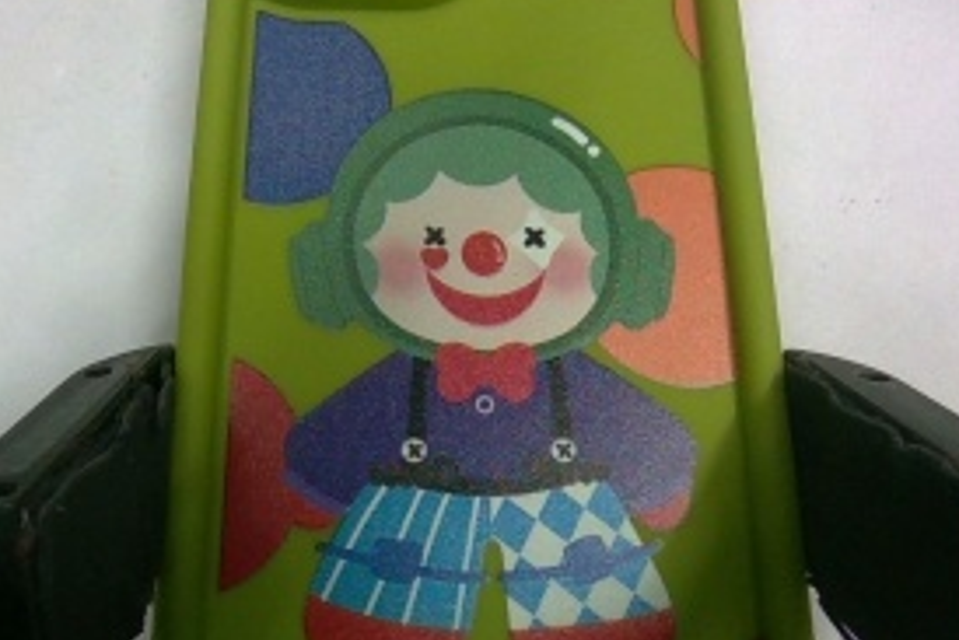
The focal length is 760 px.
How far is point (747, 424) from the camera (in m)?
0.081
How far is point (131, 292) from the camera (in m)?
0.113
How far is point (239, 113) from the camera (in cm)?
9.1
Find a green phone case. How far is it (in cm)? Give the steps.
Pixel: (481, 589)
Edge pixels: (180, 367), (778, 367)
Apparent size = 778 - 180 = 598 px
True size ~ 6.5 cm
Distance = focal length * true size / apparent size = 760 * 6.5 / 598 = 8.3 cm
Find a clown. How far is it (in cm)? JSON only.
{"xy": [481, 253], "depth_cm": 8.6}
